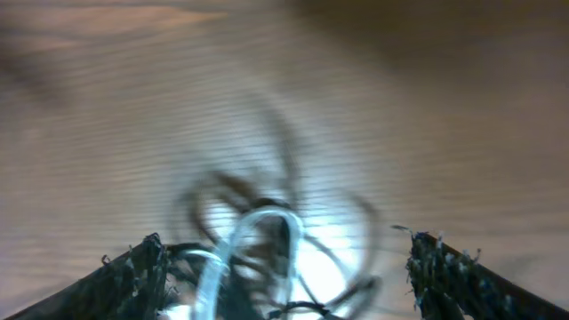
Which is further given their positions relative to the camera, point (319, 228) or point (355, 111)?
point (319, 228)

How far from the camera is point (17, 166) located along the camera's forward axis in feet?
0.720

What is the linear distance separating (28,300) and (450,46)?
1.255 ft

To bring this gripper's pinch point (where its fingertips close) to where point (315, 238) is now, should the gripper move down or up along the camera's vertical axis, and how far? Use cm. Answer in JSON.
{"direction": "down", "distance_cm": 2.3}

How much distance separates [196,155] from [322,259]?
11.7cm

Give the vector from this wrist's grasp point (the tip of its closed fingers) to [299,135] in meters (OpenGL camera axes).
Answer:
(0.012, 0.050, -0.096)

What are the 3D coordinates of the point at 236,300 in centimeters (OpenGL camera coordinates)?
(-3.6, -11.2, -22.7)

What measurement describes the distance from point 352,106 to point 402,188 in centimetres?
6.4

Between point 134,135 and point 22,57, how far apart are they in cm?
9.3

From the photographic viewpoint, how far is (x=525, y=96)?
171 mm

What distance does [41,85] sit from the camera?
202mm

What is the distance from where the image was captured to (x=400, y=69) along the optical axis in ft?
0.572

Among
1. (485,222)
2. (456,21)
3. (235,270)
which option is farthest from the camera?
(235,270)

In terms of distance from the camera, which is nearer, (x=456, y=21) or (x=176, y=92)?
(x=456, y=21)

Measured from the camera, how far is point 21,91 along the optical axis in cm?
20.4

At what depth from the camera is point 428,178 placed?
0.188 meters

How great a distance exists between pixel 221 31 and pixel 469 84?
15.5 centimetres

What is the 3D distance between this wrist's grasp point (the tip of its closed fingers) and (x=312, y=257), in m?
0.124

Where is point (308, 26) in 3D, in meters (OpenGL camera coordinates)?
(0.016, 0.080, -0.174)

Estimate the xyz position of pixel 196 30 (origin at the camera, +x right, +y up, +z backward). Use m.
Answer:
(-0.054, 0.081, -0.182)

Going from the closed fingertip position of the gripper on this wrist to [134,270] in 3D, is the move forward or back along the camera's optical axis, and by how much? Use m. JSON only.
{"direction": "back", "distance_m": 0.019}

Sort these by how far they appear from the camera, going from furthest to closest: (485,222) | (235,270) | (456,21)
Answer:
(235,270), (485,222), (456,21)

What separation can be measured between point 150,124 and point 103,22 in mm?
71

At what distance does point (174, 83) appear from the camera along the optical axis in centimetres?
19.1

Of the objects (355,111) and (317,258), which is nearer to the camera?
(355,111)

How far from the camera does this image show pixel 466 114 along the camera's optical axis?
0.579ft

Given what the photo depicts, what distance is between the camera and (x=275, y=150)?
195mm
